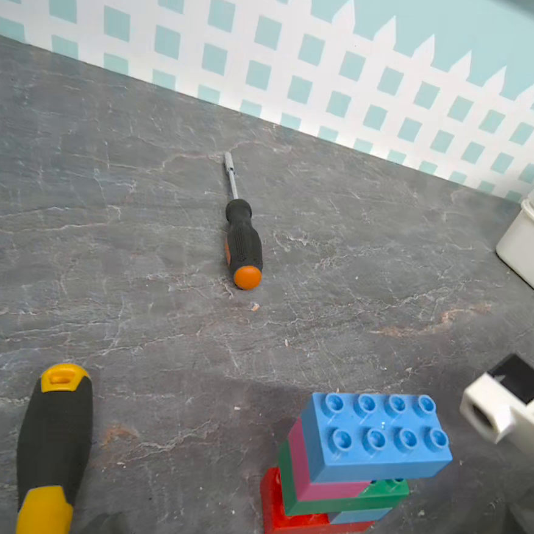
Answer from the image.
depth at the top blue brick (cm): 18.2
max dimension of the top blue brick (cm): 6.5
